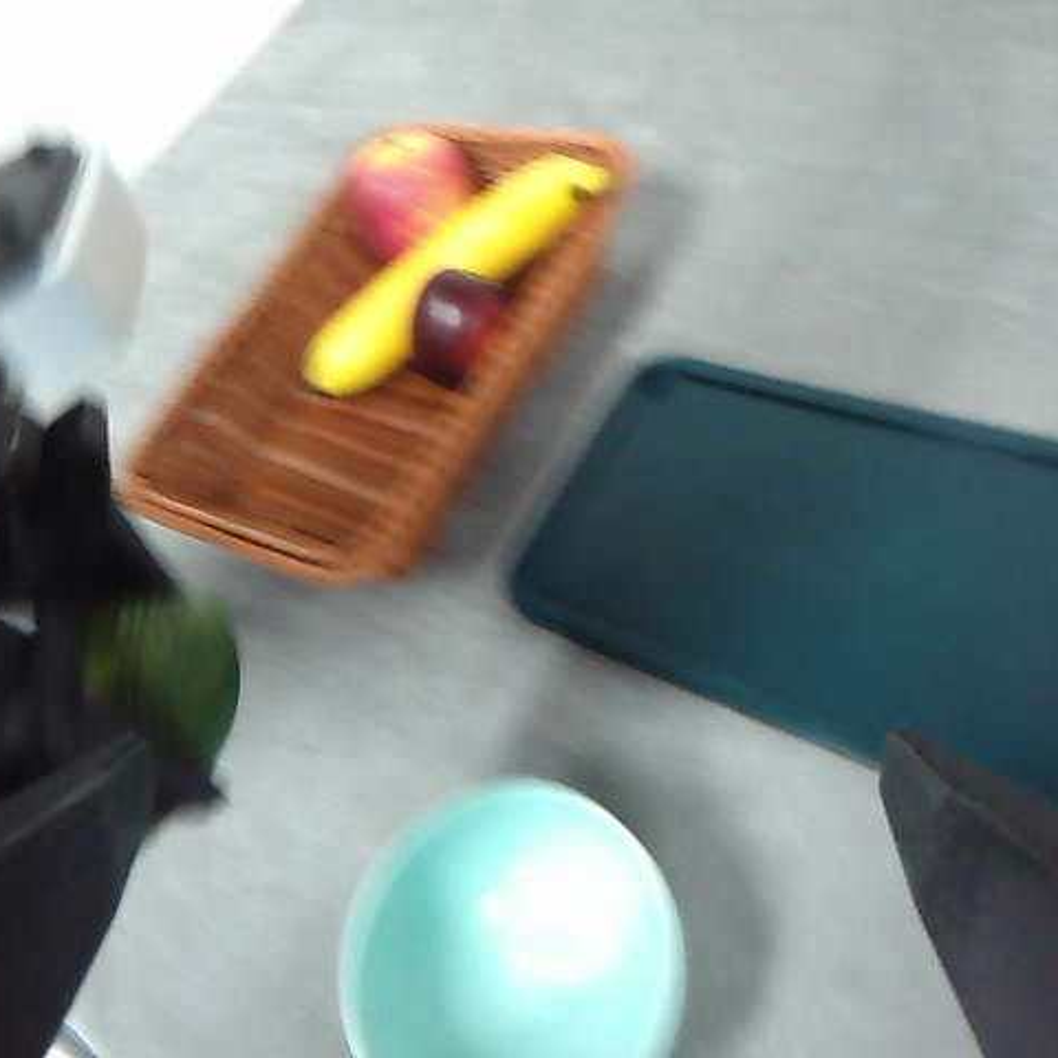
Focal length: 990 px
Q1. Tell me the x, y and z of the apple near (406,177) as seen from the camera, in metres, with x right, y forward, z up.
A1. (-0.062, 0.568, 0.199)

